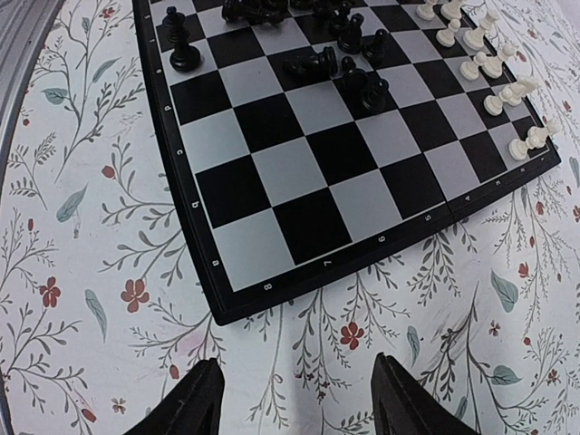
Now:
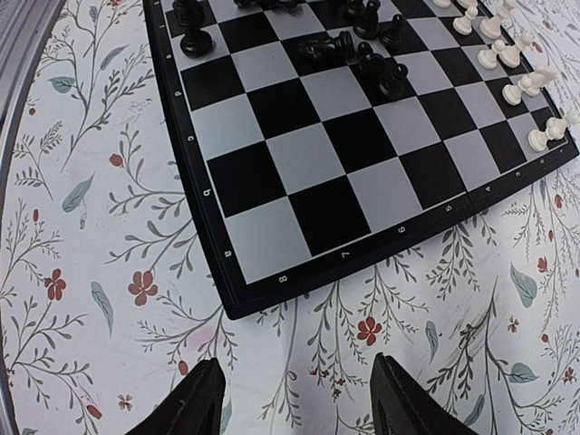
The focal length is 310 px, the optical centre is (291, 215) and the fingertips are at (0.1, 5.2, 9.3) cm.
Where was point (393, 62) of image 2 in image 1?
[375, 76]
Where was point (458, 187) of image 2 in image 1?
[437, 196]
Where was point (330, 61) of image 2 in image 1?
[314, 76]
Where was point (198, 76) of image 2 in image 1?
[186, 91]
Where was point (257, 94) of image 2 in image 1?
[244, 109]
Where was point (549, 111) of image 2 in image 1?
[531, 120]
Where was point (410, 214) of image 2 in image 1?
[391, 224]
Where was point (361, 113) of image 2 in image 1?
[343, 127]
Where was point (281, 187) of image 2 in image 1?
[266, 199]
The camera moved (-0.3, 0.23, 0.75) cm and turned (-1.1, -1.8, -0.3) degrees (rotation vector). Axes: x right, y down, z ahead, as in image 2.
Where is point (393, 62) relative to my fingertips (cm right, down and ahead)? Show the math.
Same point in image 1: (375, 76)
Lens distortion: too large to triangulate
Depth ≈ 17.1 cm
Right of the camera ≈ 6.4 cm
Down from the camera ≈ -9.6 cm
Offset = (right, down, depth) - fingertips = (6.4, -9.6, 17.1) - (0.1, 5.2, 9.3) = (6.3, -14.8, 7.8) cm
Would the fingertips close on that exact spot? no
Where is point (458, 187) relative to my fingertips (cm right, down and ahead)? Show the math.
Same point in image 1: (437, 196)
Lens distortion: too large to triangulate
Depth ≈ 15.5 cm
Right of the camera ≈ 9.3 cm
Down from the camera ≈ -1.6 cm
Offset = (right, down, depth) - fingertips = (9.3, -1.6, 15.5) - (0.1, 5.2, 9.3) = (9.2, -6.8, 6.2) cm
Would the fingertips close on that exact spot? no
